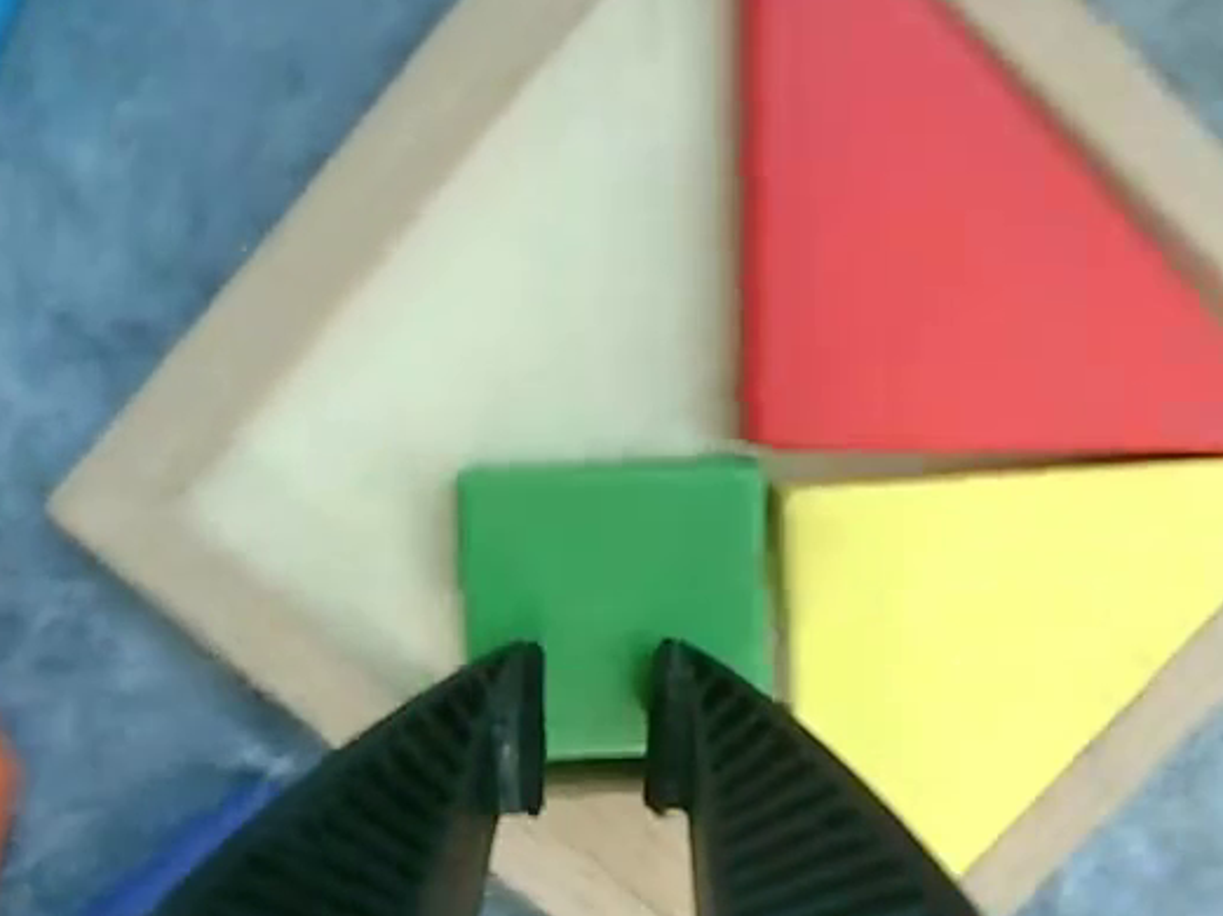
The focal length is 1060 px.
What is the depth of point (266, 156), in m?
0.125
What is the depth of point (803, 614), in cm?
12.4
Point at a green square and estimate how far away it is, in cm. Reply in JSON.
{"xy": [613, 586], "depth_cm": 12.3}
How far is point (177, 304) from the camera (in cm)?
12.6
